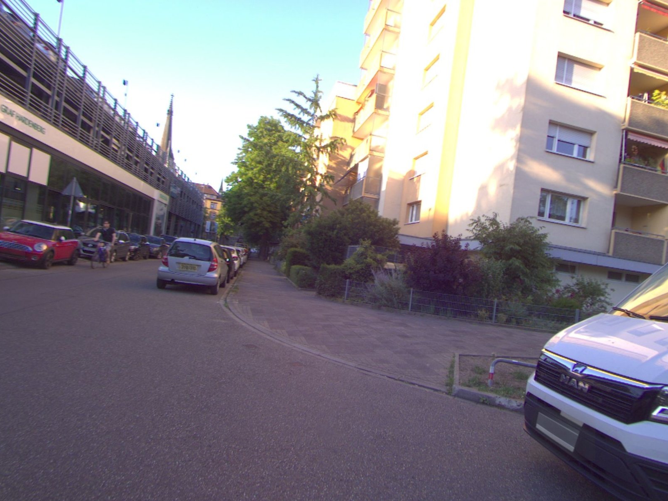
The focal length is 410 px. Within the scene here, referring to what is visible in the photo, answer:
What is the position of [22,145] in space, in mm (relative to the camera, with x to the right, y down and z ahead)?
(-13206, -4270, 18562)

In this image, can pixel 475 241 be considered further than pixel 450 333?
Yes

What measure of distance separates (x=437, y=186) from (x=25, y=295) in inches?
704

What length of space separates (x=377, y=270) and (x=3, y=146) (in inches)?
617

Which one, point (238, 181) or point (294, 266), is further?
point (238, 181)

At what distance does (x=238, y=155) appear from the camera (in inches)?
2002

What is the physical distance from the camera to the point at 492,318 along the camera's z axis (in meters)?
13.6

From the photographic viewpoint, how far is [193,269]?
12.5 metres

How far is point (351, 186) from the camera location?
33.8 meters

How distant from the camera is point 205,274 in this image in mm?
12550

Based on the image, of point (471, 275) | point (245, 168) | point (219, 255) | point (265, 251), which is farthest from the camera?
point (265, 251)

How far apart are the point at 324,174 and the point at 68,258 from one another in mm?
22050

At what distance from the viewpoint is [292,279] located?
67.0 feet

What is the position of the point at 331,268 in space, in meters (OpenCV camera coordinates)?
(-0.07, 0.63, 15.00)

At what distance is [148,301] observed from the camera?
10.1 metres

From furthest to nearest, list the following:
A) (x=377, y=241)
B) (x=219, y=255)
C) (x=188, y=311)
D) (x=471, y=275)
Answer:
(x=377, y=241) > (x=219, y=255) > (x=471, y=275) > (x=188, y=311)

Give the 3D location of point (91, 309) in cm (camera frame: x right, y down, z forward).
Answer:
(-463, 109, 820)

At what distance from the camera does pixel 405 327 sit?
10150 millimetres

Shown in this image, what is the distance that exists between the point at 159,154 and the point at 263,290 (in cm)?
3201

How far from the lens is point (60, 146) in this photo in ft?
71.5

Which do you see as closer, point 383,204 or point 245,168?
point 383,204

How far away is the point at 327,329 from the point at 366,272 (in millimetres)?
5428

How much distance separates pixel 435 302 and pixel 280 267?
59.5 ft
